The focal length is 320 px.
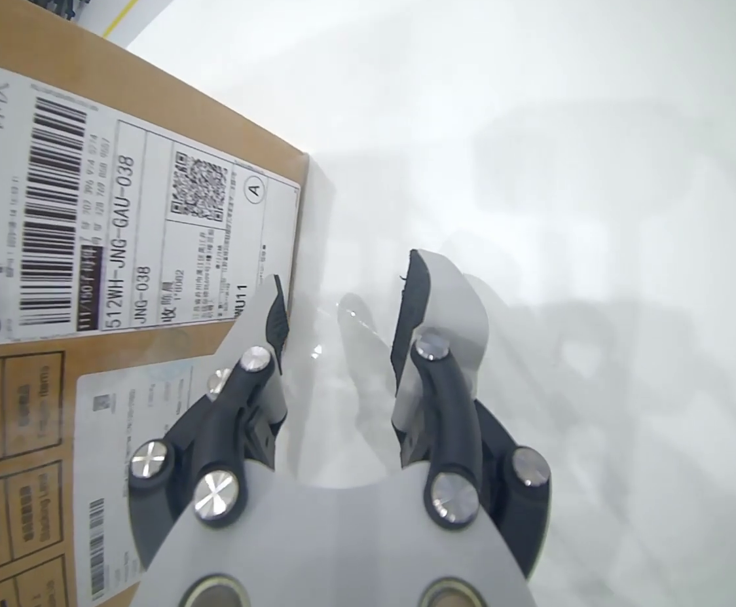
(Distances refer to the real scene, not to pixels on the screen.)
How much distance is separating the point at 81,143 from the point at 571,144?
16.9 centimetres

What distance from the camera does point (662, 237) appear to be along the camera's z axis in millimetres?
102

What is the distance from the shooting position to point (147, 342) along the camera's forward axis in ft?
0.37

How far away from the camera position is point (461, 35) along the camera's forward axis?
0.13m

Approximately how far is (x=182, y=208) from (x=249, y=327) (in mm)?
59

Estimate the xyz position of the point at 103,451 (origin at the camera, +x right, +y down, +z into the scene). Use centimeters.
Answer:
(-9.6, 5.4, 10.6)

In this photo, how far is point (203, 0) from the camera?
0.715 ft

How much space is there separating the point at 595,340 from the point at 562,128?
0.265ft

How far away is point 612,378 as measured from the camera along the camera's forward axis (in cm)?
11.2

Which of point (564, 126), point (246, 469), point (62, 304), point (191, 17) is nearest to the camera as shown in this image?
point (246, 469)

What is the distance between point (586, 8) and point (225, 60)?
8.94 inches

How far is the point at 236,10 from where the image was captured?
199 mm

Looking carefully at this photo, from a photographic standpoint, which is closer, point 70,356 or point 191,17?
point 70,356

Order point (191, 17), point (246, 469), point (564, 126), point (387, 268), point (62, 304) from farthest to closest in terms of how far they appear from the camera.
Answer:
point (191, 17), point (387, 268), point (564, 126), point (62, 304), point (246, 469)

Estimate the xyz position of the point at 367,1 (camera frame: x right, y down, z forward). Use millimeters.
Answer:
(0, -166, 152)

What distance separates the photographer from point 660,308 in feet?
0.34

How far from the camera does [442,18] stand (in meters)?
0.13

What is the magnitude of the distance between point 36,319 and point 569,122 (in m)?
0.19

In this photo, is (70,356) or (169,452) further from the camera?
(70,356)

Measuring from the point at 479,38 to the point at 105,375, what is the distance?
0.20 m

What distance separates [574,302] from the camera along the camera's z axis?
0.12 meters

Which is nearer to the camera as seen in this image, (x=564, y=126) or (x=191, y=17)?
(x=564, y=126)

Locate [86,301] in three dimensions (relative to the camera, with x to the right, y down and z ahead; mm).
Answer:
(-92, 0, 93)
